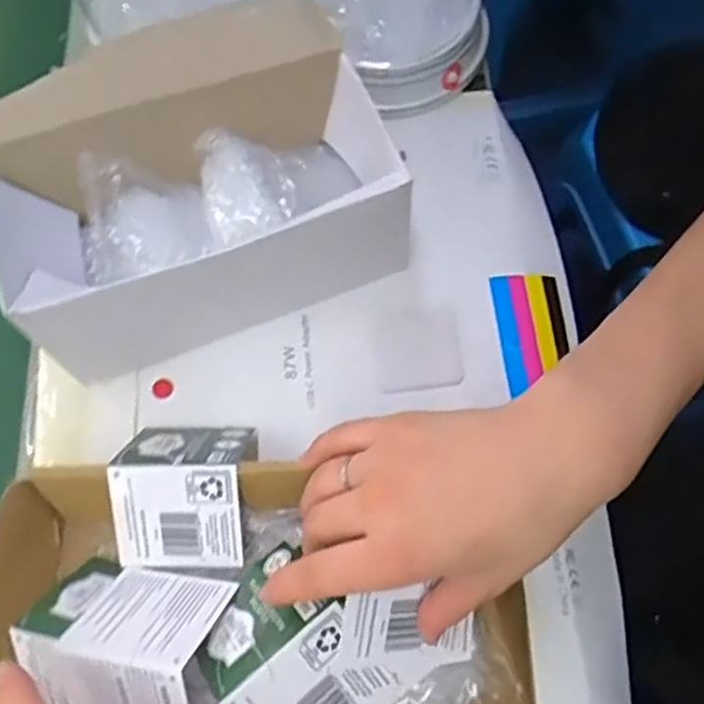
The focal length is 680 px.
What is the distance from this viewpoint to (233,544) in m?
0.387

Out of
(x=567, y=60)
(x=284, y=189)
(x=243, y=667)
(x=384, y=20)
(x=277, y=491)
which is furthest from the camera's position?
(x=567, y=60)

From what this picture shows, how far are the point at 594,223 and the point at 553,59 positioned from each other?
45.4cm

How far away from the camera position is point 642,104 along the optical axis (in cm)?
116.7

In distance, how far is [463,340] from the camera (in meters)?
0.456

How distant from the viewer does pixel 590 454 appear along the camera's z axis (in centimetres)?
28.5

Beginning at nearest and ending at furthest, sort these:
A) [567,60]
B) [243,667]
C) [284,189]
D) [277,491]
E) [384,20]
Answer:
[243,667]
[277,491]
[284,189]
[384,20]
[567,60]

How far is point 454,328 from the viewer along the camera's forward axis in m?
0.460

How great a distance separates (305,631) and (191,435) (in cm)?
14.3

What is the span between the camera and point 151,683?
329 mm

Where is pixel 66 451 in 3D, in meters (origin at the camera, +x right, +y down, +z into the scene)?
(-0.186, 0.065, 0.454)

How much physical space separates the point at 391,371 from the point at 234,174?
6.38 inches

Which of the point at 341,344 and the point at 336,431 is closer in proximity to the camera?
the point at 336,431

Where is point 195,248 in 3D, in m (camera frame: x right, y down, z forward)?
(-0.100, -0.067, 0.444)

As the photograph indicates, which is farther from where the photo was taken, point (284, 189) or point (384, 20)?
point (384, 20)

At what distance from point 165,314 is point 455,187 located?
0.733ft

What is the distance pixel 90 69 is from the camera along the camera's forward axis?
434 millimetres

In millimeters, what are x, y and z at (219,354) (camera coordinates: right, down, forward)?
(-89, 2, 463)

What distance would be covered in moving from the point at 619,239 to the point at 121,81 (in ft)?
1.864

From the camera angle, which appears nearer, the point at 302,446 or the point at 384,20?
the point at 302,446

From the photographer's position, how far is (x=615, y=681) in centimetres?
40.2

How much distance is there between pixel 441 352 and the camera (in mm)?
455

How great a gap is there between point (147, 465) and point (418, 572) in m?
0.164
